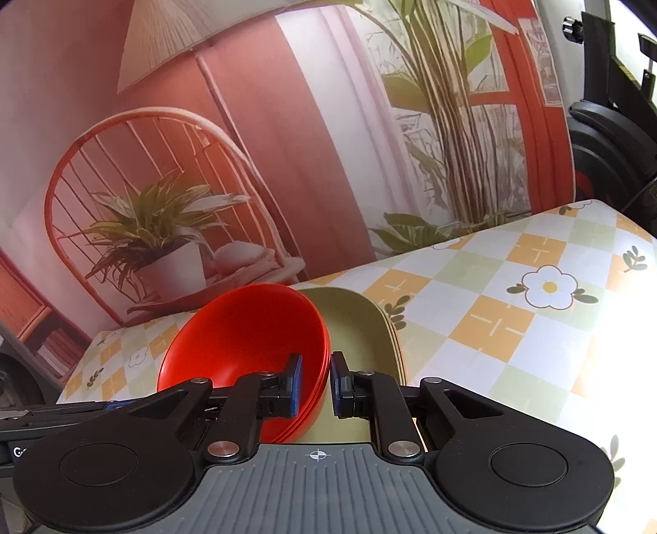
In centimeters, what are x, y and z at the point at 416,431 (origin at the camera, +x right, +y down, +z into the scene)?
(2.4, 3.3, 6.3)

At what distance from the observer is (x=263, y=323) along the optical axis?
0.192 m

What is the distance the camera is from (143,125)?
13.08 inches

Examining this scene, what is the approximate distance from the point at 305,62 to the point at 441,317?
337mm

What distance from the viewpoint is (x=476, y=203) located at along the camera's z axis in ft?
1.398

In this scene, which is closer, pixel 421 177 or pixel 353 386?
pixel 353 386

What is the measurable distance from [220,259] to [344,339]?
31.9 centimetres

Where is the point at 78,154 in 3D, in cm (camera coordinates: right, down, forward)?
(-35.6, -20.0, 32.9)

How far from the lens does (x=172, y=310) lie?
21.41 inches

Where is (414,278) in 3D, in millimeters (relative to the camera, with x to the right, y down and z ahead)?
(104, -8, 305)

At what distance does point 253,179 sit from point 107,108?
0.813 feet

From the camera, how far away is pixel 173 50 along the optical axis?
273mm

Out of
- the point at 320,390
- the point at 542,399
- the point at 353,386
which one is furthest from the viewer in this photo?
the point at 542,399

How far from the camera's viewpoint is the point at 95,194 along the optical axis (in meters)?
0.380

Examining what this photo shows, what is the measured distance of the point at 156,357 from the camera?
384mm

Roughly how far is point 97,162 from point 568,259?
0.607 meters

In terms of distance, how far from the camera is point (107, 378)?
1.287 ft

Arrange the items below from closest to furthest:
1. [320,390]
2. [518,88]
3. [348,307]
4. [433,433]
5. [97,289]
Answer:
[433,433] → [320,390] → [348,307] → [518,88] → [97,289]

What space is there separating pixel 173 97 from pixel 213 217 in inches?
7.59

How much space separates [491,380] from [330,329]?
13.7cm

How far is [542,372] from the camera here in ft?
0.554

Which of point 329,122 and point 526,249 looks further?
point 329,122

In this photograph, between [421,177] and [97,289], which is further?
[97,289]
